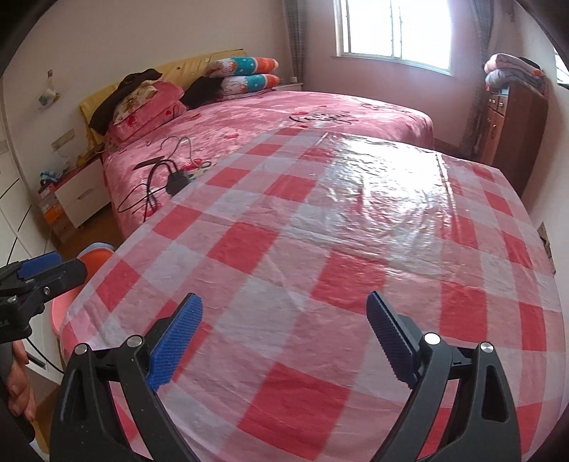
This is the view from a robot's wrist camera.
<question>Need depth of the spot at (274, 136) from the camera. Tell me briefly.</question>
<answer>Its depth is about 45.3 centimeters.</answer>
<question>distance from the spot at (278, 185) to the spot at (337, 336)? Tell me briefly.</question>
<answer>Estimated: 21.2 centimeters.</answer>
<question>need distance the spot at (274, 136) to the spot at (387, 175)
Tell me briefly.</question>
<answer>Roughly 27.1 centimeters.</answer>
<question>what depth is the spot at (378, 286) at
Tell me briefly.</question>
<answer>That's 16.8 centimeters.</answer>
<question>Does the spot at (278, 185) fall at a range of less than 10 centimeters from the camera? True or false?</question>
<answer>False</answer>
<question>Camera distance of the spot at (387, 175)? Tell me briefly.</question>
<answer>Maybe 29.6 centimeters.</answer>
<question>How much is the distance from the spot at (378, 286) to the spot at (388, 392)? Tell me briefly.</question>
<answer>Just about 8.8 centimeters.</answer>
